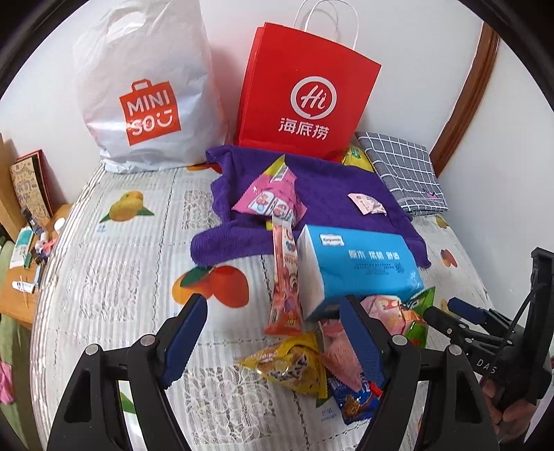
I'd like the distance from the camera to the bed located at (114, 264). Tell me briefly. Maybe 197 millimeters.
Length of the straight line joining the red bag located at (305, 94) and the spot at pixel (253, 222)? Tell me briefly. About 245 millimeters.
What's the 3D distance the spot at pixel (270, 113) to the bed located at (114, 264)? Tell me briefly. About 327 millimeters apart.
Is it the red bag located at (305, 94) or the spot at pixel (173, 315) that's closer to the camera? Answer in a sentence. That's the spot at pixel (173, 315).
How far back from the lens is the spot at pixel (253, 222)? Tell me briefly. Roughly 240 millimeters.
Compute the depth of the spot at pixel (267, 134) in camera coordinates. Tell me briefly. Around 351 millimeters.
